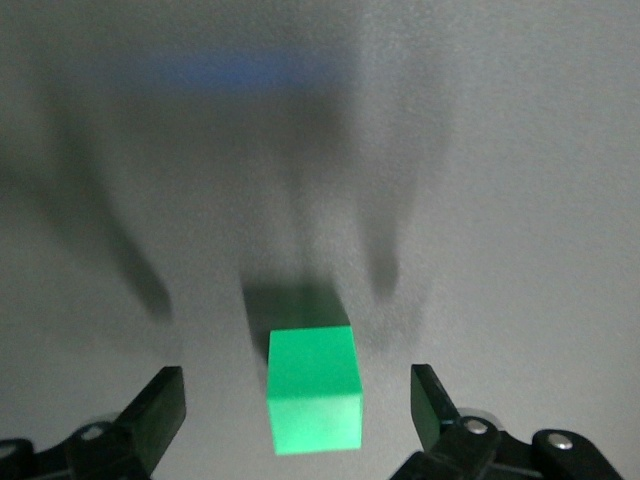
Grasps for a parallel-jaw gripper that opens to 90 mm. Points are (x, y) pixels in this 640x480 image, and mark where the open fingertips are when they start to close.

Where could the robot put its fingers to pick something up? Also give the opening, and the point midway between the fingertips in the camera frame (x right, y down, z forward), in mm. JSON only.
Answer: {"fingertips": [[247, 373], [378, 364]], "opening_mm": 56, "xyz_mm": [-4, 53, 164]}

